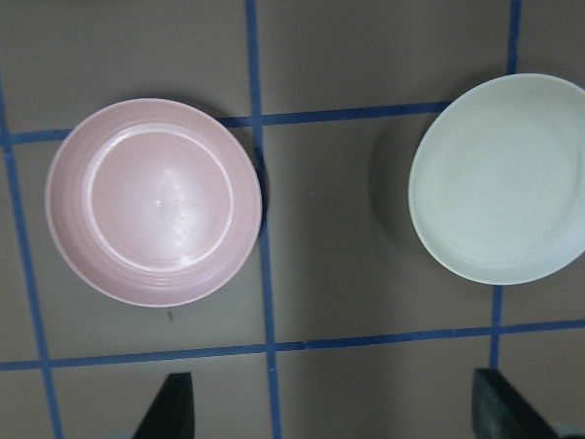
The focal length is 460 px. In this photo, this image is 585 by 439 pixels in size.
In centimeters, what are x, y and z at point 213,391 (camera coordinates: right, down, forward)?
(-8.8, 19.1, 51.3)

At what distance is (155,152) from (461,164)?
0.299 metres

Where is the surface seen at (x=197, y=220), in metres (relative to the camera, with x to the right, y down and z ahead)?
(-0.096, 0.001, 0.464)

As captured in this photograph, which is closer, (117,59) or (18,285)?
(117,59)

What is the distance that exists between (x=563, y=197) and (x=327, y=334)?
278 mm

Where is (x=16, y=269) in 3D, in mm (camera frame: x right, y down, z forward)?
(-287, 52, 478)

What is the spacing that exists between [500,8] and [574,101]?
110 mm

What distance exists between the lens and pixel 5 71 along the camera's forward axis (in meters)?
0.431

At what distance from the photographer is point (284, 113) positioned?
443 millimetres

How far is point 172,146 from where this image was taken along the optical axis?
17.55 inches

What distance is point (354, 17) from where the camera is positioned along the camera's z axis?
422 mm

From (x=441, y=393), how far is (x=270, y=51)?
0.409 metres

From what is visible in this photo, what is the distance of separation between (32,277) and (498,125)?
495 mm

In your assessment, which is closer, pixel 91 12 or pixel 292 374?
pixel 91 12

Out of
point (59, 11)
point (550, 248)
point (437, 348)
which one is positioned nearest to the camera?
point (59, 11)

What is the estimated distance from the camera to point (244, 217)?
1.505 ft

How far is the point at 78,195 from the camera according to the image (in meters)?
0.451

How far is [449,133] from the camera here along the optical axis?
43.3cm

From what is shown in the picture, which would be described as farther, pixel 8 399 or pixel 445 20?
pixel 8 399

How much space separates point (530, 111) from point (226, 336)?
1.248ft

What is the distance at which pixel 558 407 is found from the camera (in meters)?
0.523

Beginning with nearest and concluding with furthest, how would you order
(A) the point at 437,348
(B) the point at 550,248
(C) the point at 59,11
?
(C) the point at 59,11
(B) the point at 550,248
(A) the point at 437,348

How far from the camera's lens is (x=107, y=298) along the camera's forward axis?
48.7 centimetres
